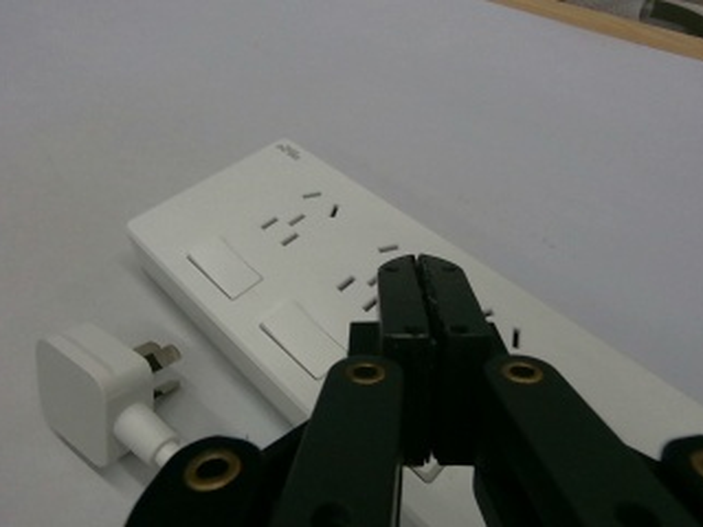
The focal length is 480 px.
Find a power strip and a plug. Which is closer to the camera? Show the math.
Power strip: pixel (264, 247), depth ≈ 18.3 cm
Plug: pixel (99, 394), depth ≈ 13.3 cm
Compare the depths: 13.3 < 18.3
Closer: plug
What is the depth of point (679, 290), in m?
0.206
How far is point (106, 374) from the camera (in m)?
0.135
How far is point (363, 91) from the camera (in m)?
0.303
